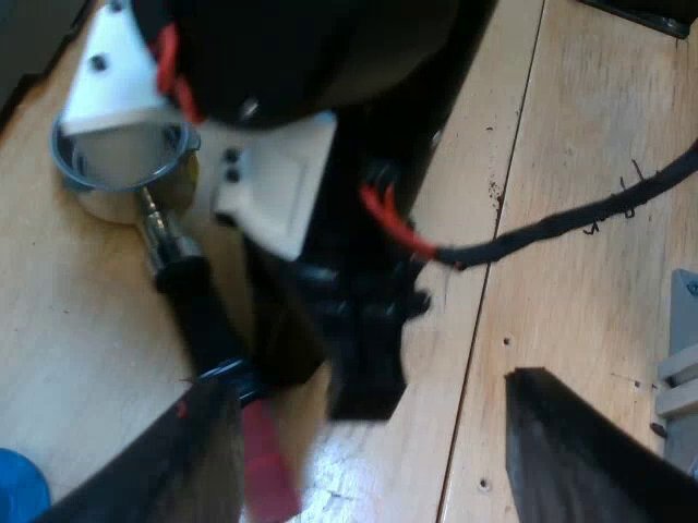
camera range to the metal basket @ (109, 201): 12 inches.
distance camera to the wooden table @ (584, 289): 14 inches.
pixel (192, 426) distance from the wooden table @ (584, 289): 11 inches.
